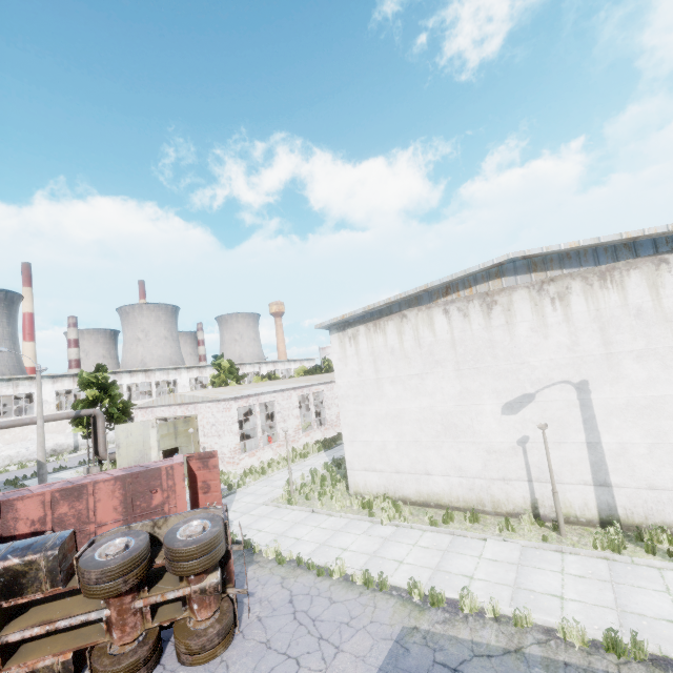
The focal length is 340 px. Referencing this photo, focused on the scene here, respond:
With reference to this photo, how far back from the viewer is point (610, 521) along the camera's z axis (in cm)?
1025

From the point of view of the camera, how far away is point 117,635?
7156 millimetres

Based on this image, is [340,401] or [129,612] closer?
[129,612]

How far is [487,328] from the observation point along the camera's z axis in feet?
40.3

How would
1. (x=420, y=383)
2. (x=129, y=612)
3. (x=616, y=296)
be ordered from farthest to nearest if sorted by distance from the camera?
(x=420, y=383)
(x=616, y=296)
(x=129, y=612)

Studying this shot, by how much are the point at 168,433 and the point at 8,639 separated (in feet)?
54.2

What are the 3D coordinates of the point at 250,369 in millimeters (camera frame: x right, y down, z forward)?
(-17303, 6688, 67938)

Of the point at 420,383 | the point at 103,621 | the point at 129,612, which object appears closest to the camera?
the point at 129,612

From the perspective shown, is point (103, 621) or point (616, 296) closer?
point (103, 621)

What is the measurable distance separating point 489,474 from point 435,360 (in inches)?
178

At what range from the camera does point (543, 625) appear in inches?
278

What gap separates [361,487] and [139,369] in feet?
152

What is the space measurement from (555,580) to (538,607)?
1.16 meters

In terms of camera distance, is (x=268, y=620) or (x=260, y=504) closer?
(x=268, y=620)

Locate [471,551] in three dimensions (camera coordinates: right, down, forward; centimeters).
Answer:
(403, 642, 1005)

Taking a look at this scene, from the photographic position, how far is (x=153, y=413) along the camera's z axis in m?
27.5

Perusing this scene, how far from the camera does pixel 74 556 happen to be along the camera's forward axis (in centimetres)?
696

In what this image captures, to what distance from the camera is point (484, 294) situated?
1235 centimetres

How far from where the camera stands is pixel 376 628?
757 centimetres

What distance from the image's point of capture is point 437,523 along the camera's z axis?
11.7 metres

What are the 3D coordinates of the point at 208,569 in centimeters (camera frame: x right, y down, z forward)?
(-293, 535, 772)

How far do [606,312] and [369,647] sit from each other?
11034 millimetres

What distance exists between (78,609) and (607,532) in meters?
13.2
